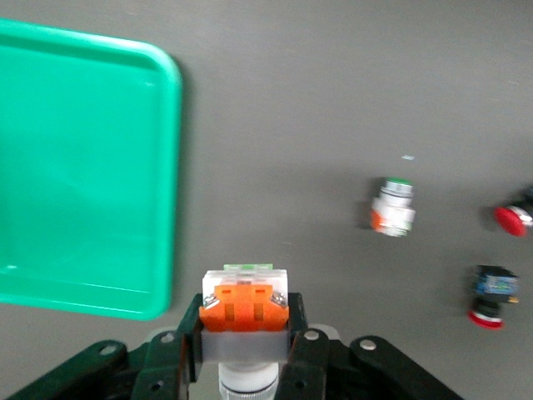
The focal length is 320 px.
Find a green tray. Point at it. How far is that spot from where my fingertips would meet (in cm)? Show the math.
Where the fingertips would meet: pixel (248, 325), depth ≈ 16.4 cm
Green tray: pixel (92, 102), depth ≈ 35.5 cm
Ahead = object depth − fingertip depth = 35.5 − 16.4 = 19.1 cm
Right of the fingertips ≈ -18.6 cm
Down from the fingertips ≈ -17.5 cm
Distance = √(ahead² + right² + down²) = √(19.1² + (-18.6)² + (-17.5)²) = 31.9 cm
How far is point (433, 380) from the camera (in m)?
0.092
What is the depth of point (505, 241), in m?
0.405
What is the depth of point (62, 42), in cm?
31.9
